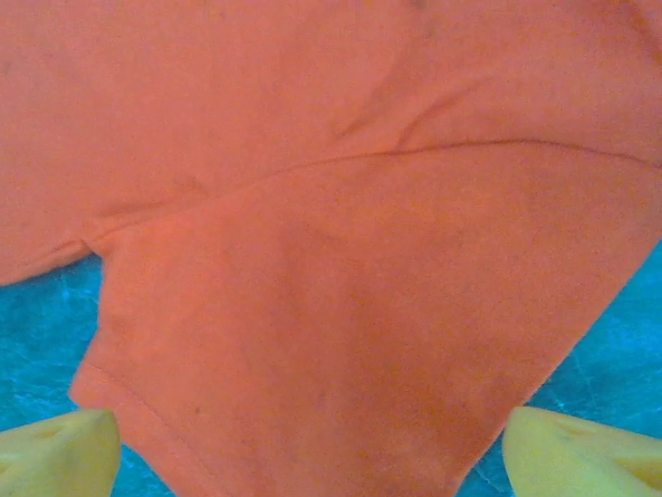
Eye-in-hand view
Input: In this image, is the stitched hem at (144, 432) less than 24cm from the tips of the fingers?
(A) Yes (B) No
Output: A
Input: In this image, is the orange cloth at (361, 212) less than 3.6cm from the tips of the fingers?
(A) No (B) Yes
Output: A
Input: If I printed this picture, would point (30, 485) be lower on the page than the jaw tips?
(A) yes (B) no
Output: A
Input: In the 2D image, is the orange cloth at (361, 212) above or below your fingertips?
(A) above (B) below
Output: A
